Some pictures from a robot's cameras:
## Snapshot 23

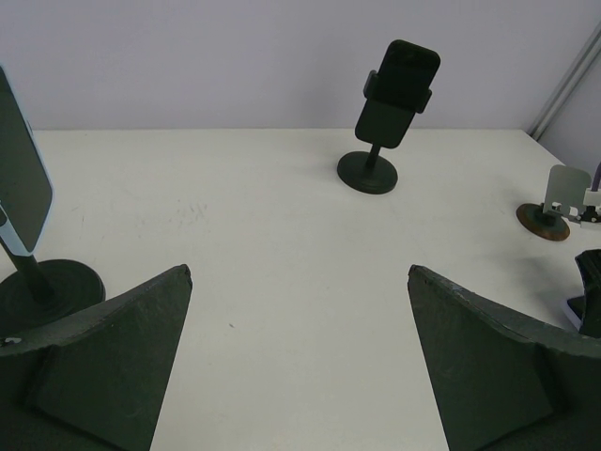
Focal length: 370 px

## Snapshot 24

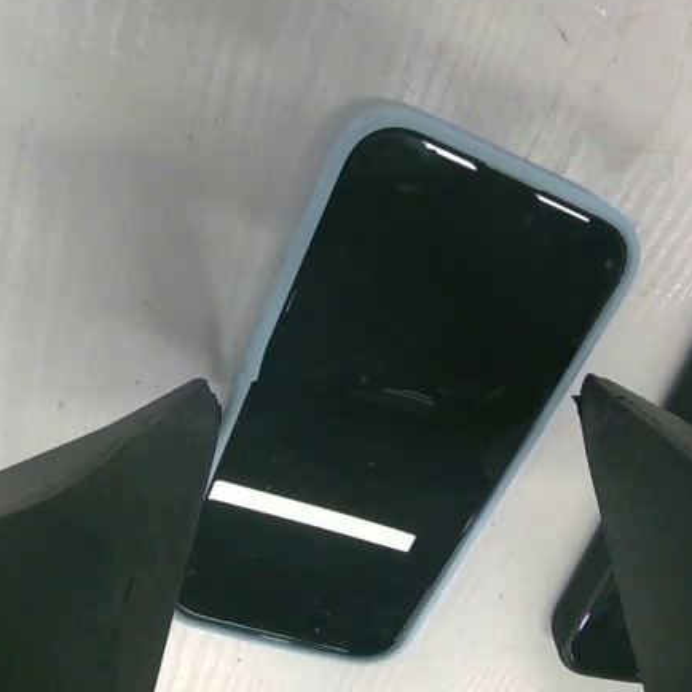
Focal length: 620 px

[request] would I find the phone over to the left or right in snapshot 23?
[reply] right
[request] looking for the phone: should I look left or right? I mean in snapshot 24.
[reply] right
